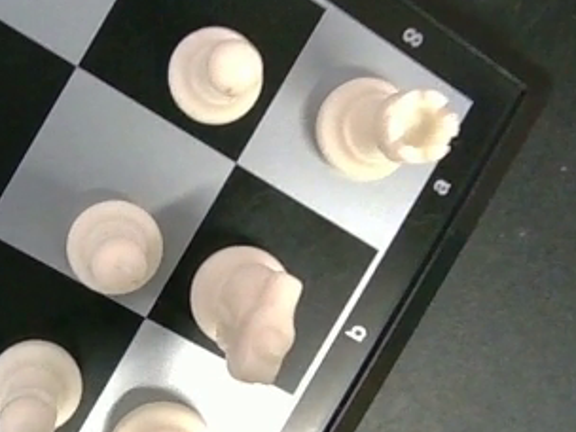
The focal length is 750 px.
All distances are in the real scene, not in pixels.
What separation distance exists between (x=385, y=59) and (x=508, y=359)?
7.4 centimetres

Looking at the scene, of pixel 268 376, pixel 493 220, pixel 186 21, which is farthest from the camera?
pixel 493 220

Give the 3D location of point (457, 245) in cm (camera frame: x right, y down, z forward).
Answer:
(3.2, 0.6, 14.4)

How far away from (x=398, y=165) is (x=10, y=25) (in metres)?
0.071

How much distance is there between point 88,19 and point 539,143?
0.320 feet

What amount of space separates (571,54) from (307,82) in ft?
0.215

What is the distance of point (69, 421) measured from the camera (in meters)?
0.127

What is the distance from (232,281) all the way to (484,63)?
63 mm

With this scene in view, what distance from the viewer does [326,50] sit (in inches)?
5.23

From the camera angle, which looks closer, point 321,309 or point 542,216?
point 321,309

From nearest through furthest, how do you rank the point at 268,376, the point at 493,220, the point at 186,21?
the point at 268,376, the point at 186,21, the point at 493,220

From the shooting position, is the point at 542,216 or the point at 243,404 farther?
the point at 542,216

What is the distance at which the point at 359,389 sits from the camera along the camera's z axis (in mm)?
140

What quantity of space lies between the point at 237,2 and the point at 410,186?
0.045 m

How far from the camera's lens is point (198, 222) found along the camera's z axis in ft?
0.426

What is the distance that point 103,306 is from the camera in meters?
0.127

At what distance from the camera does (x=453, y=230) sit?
5.60 inches

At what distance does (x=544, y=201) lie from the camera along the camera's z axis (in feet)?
0.542

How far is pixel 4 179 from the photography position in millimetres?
121

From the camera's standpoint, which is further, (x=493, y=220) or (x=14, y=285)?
(x=493, y=220)

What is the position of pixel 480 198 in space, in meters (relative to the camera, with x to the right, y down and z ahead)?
(0.037, -0.003, 0.144)

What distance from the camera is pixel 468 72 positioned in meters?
0.141

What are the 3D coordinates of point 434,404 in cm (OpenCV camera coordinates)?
(3.2, 4.1, 16.3)
